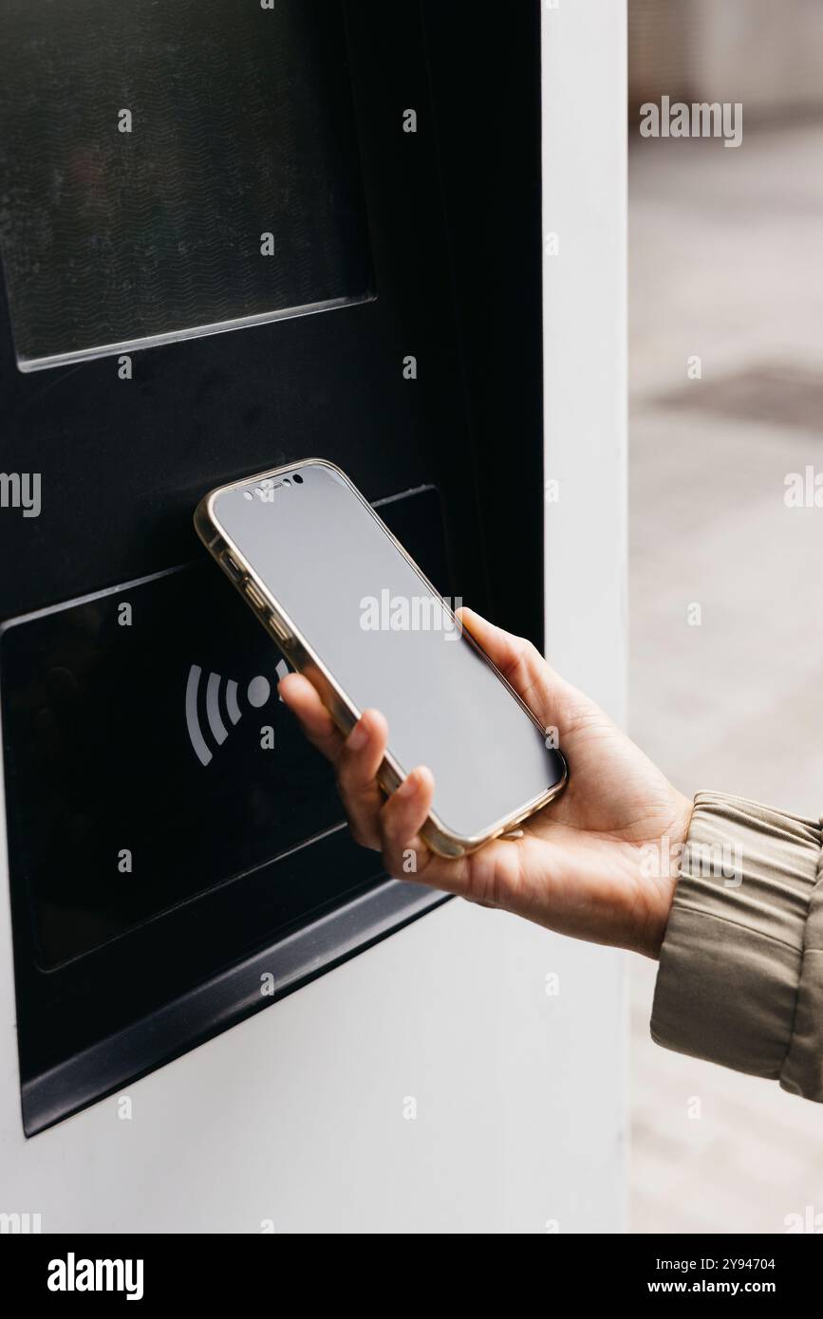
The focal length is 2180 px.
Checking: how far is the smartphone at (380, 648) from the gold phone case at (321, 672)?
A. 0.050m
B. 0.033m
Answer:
B
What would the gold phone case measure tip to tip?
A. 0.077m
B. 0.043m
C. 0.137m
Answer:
C
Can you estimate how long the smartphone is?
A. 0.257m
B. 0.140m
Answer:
B
